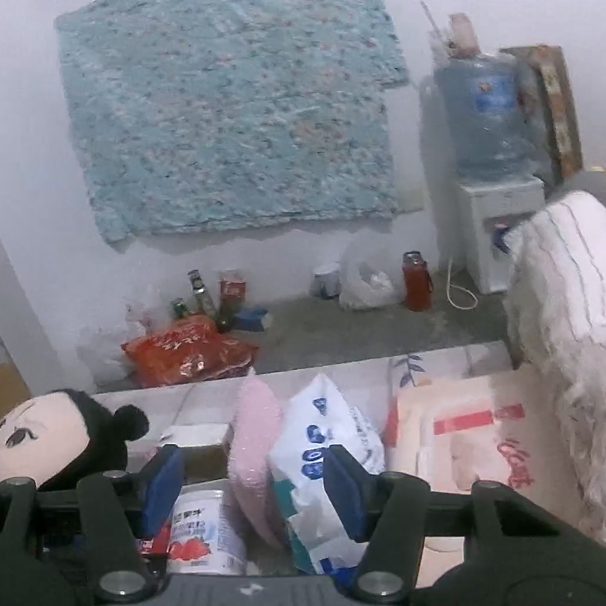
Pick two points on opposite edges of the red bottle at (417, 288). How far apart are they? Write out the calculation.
Actual size ≈ 20.1 cm
Opposite edges: (416, 250), (419, 311)
Size in pixels = √((419 - 416)² + (311 - 250)²) = 61 px
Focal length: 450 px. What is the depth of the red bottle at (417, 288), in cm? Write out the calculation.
Distance = focal length × actual size / size in pixels = 450 × 20.1 / 61 = 148.3 cm
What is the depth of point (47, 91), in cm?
148.7
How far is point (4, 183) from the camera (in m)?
1.330
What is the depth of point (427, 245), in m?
1.545
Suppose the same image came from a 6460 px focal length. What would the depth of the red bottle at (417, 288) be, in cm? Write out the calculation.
Distance = focal length × actual size / size in pixels = 6460 × 20.1 / 61 = 2128.6 cm
